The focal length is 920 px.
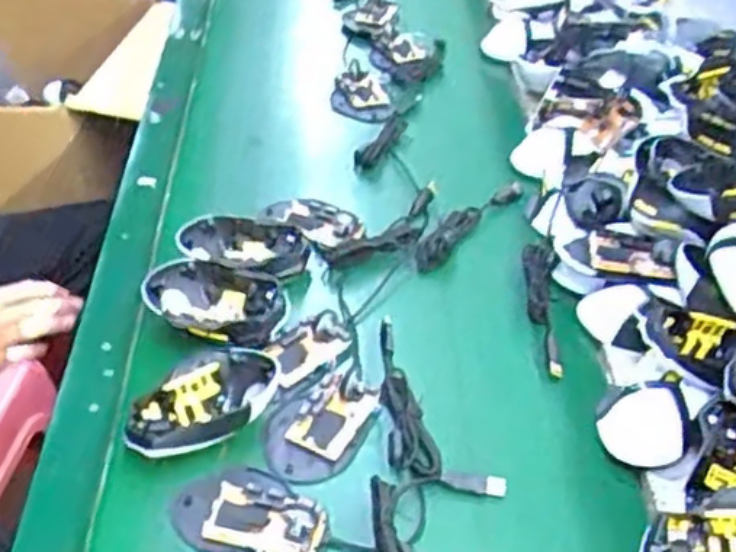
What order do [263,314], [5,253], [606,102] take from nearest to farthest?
[263,314], [606,102], [5,253]

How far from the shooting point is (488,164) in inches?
39.73

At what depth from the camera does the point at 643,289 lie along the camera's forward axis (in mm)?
792

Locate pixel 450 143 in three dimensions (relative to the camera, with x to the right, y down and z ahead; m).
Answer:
(0.093, -0.149, 1.035)

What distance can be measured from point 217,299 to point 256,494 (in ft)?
0.662

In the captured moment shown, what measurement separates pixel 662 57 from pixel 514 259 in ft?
1.199

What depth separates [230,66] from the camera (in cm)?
128.2

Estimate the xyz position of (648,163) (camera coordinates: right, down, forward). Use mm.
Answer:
(263, -105, 864)

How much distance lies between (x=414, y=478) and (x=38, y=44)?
1.103 metres

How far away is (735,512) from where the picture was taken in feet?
1.866

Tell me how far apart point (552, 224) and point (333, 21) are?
53.6 cm

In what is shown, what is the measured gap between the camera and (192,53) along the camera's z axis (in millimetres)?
1242

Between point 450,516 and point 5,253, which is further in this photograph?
point 5,253

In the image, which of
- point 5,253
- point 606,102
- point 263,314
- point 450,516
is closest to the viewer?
point 450,516

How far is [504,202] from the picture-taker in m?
0.944

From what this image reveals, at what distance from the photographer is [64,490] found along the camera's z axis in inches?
26.61

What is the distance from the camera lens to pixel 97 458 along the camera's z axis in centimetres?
68.9

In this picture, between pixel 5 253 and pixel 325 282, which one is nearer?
pixel 325 282

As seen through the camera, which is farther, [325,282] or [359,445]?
[325,282]

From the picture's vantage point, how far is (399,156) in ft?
3.396

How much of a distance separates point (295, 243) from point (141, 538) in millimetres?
315

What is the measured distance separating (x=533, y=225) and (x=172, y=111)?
0.461 meters

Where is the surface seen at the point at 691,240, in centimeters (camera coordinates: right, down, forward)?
(27.4, -3.0, 78.1)
